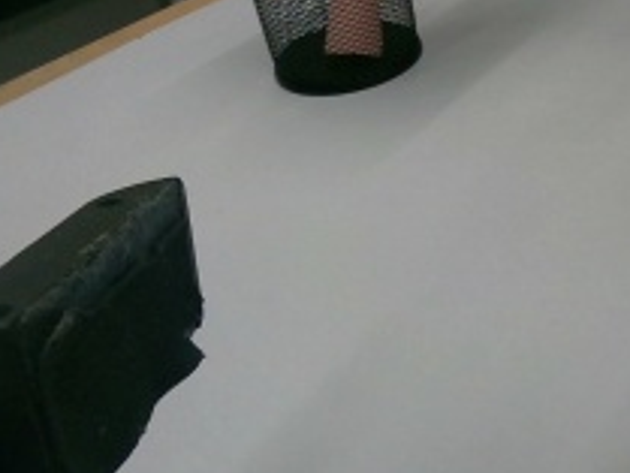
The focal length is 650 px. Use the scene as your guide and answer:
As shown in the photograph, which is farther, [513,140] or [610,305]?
[513,140]

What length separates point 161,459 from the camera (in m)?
0.19

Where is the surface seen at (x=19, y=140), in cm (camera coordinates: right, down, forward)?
(-15.8, -5.3, 39.0)

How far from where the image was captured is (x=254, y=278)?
0.24m

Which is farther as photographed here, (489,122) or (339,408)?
(489,122)

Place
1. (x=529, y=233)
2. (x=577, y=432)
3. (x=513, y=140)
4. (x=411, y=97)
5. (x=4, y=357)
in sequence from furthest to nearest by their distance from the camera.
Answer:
(x=411, y=97) > (x=513, y=140) > (x=529, y=233) > (x=577, y=432) > (x=4, y=357)

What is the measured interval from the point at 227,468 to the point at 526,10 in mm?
313

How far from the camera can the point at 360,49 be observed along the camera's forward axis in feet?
1.08

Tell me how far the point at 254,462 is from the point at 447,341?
64 millimetres

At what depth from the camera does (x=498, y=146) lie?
0.884ft

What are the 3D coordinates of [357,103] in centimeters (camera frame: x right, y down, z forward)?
(2.2, -6.7, 32.9)

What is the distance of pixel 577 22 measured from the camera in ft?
1.13

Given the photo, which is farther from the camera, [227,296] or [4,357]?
[227,296]

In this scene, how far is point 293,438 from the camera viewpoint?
7.15 inches

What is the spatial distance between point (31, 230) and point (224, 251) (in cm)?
9.9

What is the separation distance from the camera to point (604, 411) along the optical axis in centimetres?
15.9

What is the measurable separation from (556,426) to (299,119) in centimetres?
21.4

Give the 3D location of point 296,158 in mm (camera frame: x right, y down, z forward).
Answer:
(-7, -35, 301)

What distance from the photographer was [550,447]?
156 millimetres

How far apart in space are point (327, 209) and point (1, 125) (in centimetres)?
24.1

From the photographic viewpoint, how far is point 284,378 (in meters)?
0.20

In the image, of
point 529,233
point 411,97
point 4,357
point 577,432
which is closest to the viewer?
point 4,357

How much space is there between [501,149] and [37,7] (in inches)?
68.81
